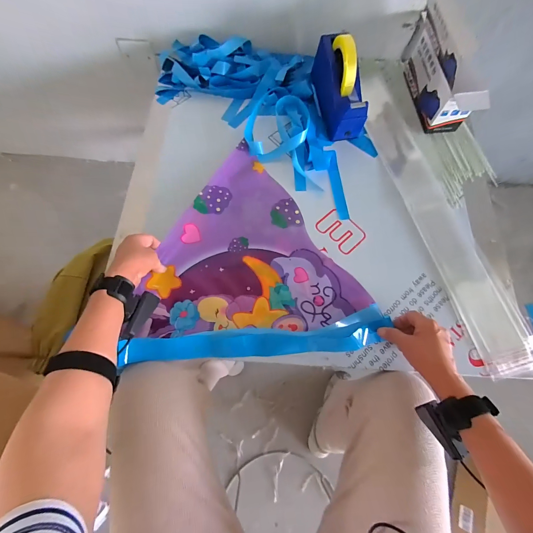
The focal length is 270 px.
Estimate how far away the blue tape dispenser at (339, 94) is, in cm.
60.8
